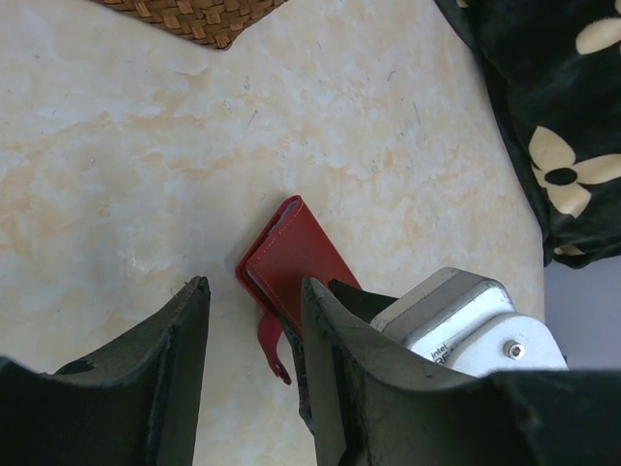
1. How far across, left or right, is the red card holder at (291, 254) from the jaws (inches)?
right 1.0
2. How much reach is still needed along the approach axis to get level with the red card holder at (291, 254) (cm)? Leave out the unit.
9.9
